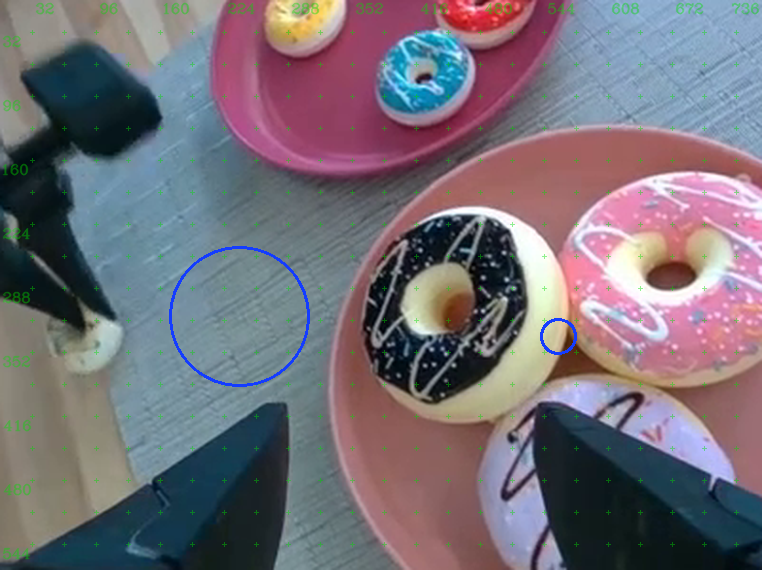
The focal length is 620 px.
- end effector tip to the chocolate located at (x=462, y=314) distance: 0.131 meters
